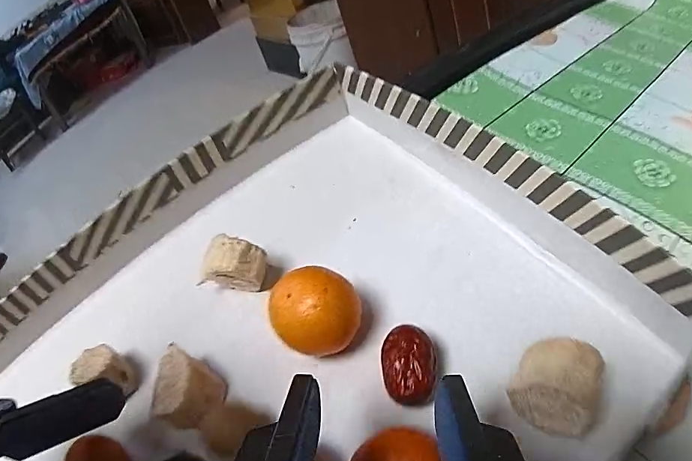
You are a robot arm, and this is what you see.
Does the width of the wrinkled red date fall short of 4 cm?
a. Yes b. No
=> a
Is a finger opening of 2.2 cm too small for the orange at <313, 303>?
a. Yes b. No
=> a
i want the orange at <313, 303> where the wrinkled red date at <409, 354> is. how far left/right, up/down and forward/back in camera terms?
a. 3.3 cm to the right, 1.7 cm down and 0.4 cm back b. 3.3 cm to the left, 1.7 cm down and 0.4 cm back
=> a
